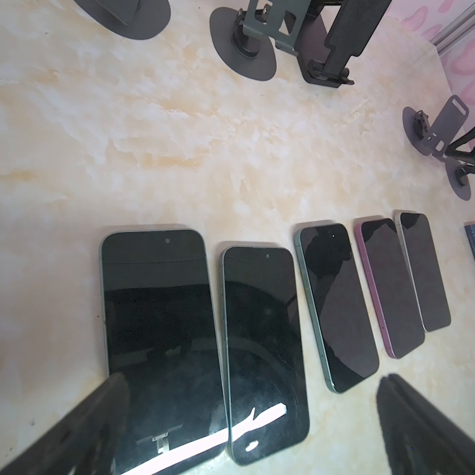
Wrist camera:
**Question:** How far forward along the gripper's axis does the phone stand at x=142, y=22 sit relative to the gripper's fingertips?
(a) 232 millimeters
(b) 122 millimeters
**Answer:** (a) 232 millimeters

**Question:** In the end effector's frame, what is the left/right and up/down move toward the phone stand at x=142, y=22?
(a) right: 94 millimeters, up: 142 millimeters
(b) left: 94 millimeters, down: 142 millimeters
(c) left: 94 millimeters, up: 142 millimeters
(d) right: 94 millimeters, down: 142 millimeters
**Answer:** (c) left: 94 millimeters, up: 142 millimeters

